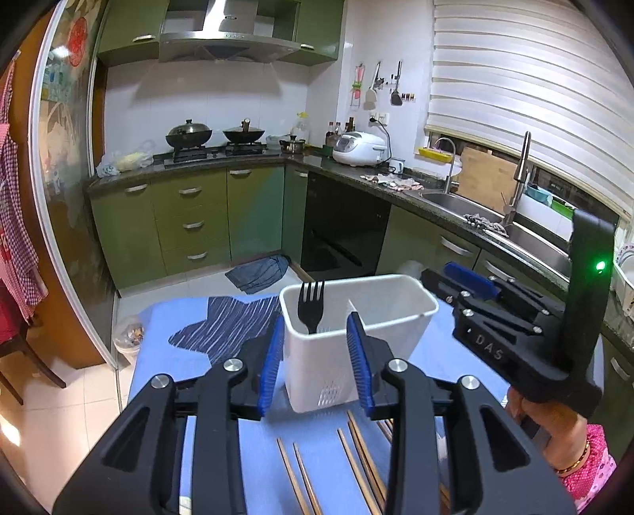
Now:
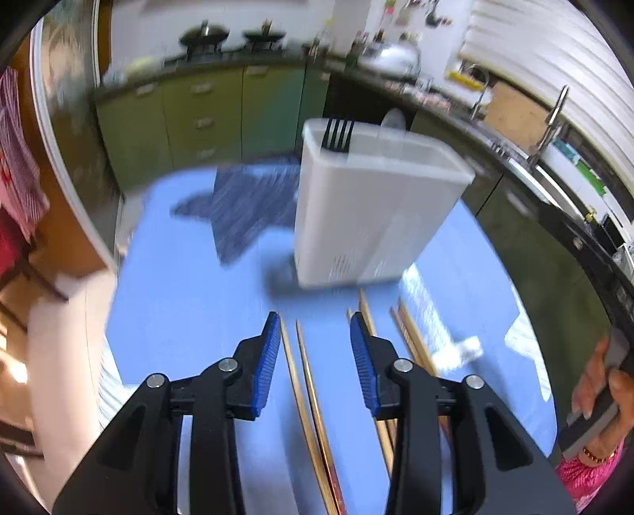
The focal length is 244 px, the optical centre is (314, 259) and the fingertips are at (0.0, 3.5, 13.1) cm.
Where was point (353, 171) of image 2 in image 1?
[327, 338]
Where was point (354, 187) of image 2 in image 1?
[329, 346]
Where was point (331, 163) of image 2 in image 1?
[307, 336]
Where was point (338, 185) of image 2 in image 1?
[315, 348]
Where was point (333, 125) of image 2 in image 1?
[306, 289]
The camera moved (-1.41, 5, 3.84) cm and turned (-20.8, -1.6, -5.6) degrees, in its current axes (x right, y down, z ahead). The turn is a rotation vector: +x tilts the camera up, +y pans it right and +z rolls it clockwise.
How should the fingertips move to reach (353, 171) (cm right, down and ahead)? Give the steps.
In image 1: (327, 338)
Lens distortion: too large to triangulate
Depth by eye ≈ 14.6 cm
Right of the camera ≈ 2.4 cm
Down from the camera ≈ -5.6 cm
Offset = (right, down, depth) − fingertips = (2.4, -5.6, 14.6) − (0.0, 3.5, 13.1) = (2.4, -9.1, 1.5) cm
Is that point where the fingertips would close? no
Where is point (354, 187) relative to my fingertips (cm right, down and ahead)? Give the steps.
In image 1: (329, 346)
Lens distortion: too large to triangulate
Depth by eye ≈ 15.7 cm
Right of the camera ≈ 2.6 cm
Down from the camera ≈ -4.9 cm
Offset = (right, down, depth) − fingertips = (2.6, -4.9, 15.7) − (0.0, 3.5, 13.1) = (2.6, -8.4, 2.6) cm
Is that point where the fingertips would close? no
